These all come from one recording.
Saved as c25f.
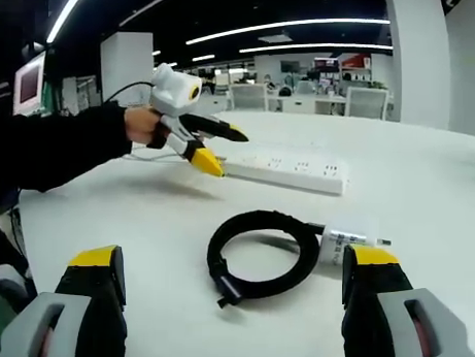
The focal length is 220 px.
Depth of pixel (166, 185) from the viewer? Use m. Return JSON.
{"result_m": 0.357}
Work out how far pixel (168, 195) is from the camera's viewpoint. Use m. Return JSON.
{"result_m": 0.322}
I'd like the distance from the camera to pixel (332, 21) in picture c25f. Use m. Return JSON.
{"result_m": 3.760}
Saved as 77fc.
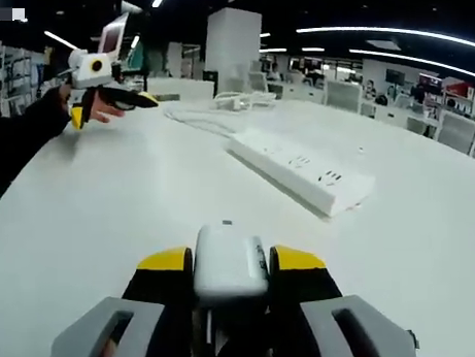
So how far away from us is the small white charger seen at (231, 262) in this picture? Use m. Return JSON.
{"result_m": 0.093}
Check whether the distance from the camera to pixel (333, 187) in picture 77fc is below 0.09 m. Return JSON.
{"result": false}
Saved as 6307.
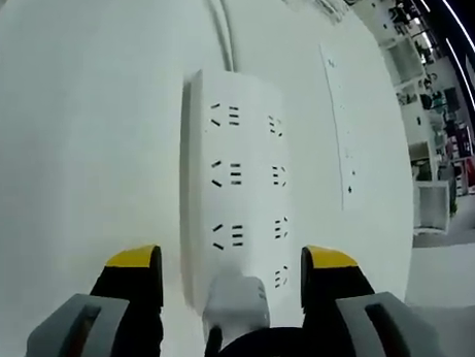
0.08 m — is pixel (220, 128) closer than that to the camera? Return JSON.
{"result": false}
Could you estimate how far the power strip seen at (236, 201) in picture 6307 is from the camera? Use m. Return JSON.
{"result_m": 0.171}
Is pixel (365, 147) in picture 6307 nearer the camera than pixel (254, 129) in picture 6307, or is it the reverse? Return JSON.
{"result": "pixel (254, 129) in picture 6307"}
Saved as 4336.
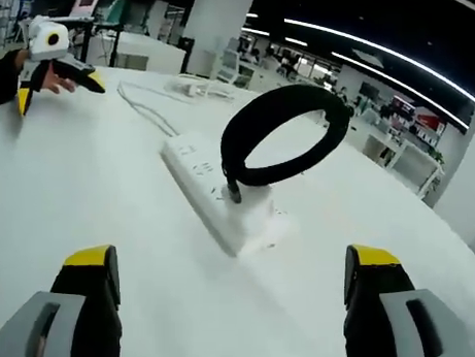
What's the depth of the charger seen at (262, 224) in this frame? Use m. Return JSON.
{"result_m": 0.210}
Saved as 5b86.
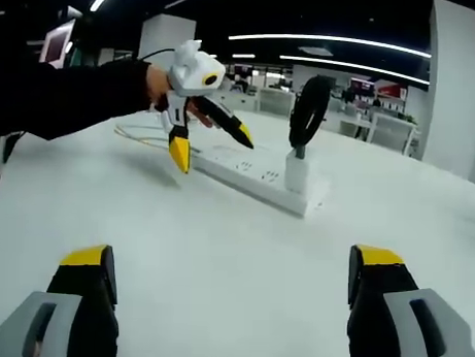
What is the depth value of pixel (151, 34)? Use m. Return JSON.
{"result_m": 4.128}
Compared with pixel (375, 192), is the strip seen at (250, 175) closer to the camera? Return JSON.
{"result": true}
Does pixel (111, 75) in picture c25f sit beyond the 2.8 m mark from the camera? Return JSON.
{"result": true}
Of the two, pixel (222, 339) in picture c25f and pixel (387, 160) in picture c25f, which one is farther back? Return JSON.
{"result": "pixel (387, 160) in picture c25f"}
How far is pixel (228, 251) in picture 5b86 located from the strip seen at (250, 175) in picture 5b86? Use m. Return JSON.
{"result_m": 0.134}
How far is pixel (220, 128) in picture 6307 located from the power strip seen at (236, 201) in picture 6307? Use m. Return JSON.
{"result_m": 0.060}
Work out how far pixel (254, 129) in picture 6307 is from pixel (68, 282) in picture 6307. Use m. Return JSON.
{"result_m": 0.198}
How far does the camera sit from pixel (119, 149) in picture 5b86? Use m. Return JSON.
{"result_m": 0.407}
